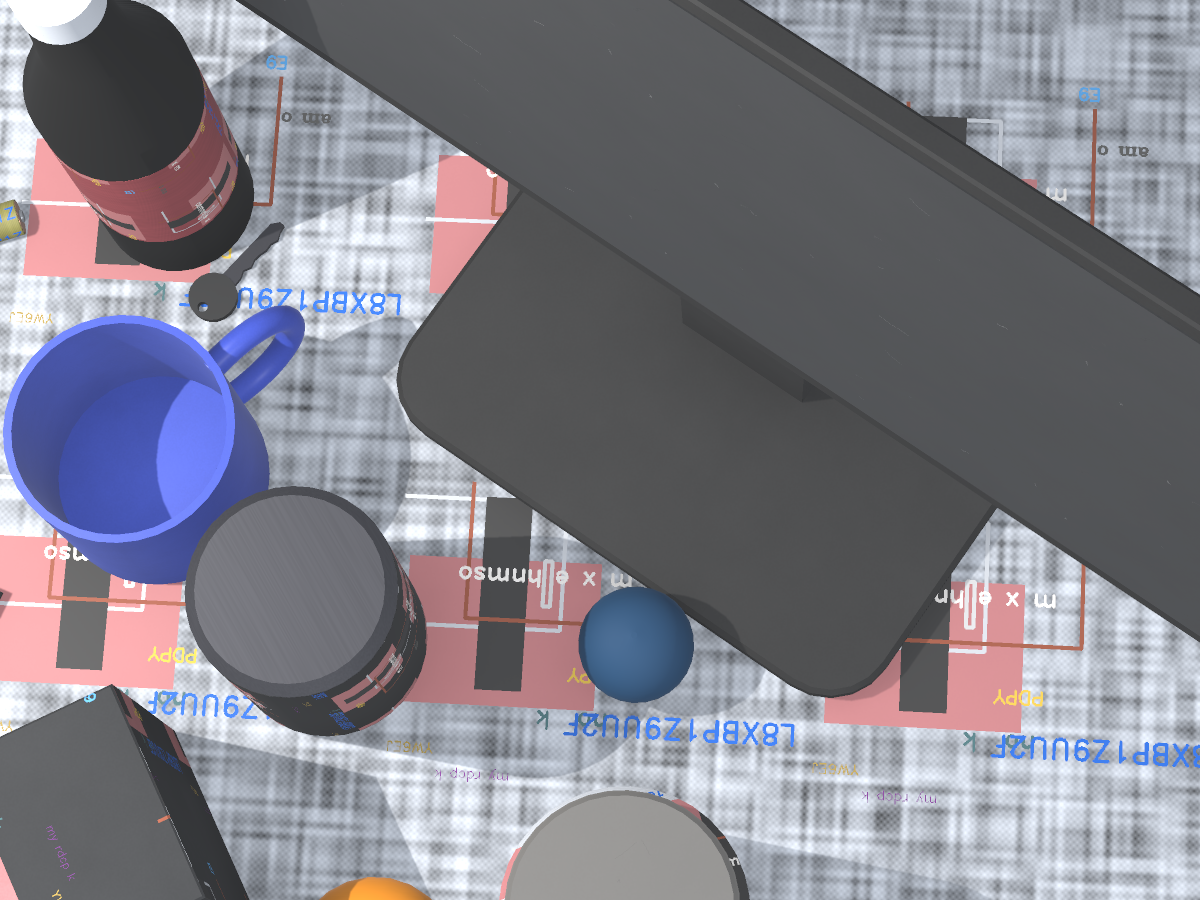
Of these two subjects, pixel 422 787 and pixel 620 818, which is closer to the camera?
pixel 620 818

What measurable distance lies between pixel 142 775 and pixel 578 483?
0.218 metres

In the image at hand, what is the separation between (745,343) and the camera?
45.86 inches

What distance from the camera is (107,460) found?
3.957 ft

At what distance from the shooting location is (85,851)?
41.54 inches

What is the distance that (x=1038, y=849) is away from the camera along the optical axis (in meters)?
1.161

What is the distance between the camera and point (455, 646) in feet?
3.898

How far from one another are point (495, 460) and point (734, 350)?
9.9 centimetres

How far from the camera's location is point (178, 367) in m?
1.194

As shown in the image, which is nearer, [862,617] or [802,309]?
[802,309]

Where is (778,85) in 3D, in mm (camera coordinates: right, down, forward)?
(47, -96, 829)

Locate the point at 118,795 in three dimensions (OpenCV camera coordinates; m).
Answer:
(-0.162, 0.116, 1.059)

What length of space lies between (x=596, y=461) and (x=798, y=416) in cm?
7.8

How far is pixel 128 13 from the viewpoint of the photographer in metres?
1.066

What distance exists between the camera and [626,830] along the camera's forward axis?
1.047 metres

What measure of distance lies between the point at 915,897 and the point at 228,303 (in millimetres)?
346

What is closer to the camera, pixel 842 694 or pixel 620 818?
pixel 620 818
